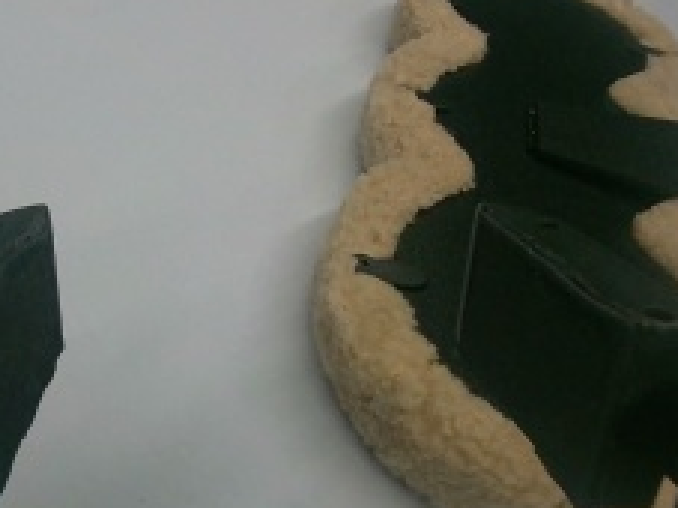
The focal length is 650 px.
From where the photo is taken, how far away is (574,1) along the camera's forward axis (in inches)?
13.46

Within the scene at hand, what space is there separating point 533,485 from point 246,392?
0.072m

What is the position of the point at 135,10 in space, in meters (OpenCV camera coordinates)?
(-0.096, -0.115, 0.297)

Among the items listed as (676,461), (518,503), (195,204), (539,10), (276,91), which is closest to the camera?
(676,461)

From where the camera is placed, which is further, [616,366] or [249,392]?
[249,392]

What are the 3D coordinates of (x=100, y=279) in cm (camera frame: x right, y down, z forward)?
(-7.1, 0.7, 18.5)

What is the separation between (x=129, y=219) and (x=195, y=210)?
23mm

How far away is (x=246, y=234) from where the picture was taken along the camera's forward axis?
214 mm

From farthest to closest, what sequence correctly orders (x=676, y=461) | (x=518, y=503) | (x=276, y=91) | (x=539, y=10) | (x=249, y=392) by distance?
(x=539, y=10)
(x=276, y=91)
(x=249, y=392)
(x=518, y=503)
(x=676, y=461)

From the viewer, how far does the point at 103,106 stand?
241 millimetres

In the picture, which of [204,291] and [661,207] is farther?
[661,207]

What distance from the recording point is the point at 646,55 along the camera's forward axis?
1.038 ft

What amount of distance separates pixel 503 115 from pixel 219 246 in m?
0.118

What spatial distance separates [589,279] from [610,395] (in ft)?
0.048

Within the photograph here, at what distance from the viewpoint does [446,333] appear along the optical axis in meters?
0.174

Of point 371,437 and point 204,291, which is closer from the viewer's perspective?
point 371,437

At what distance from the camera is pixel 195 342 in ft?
0.589

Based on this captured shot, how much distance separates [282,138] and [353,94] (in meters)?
0.051

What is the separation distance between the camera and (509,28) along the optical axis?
0.305 m

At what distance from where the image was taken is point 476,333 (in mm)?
101

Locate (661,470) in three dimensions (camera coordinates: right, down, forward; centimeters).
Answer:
(3.6, 2.5, 8.0)

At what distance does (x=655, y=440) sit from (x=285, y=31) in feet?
0.900

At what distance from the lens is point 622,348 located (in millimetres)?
78
